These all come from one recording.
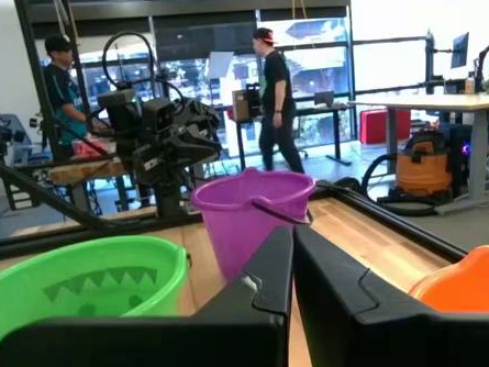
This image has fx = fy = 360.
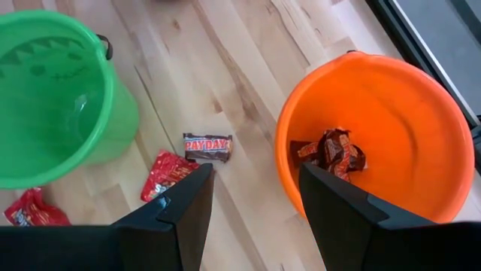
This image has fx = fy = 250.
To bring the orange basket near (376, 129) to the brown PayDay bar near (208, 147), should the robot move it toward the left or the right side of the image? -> Left
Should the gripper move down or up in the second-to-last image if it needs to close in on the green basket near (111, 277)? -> Down
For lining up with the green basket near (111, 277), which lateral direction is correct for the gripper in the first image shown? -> Left
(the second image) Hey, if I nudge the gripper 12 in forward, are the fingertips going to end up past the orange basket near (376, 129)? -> Yes
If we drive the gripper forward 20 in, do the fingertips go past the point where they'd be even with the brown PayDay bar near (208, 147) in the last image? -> Yes
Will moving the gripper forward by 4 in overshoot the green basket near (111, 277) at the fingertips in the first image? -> No
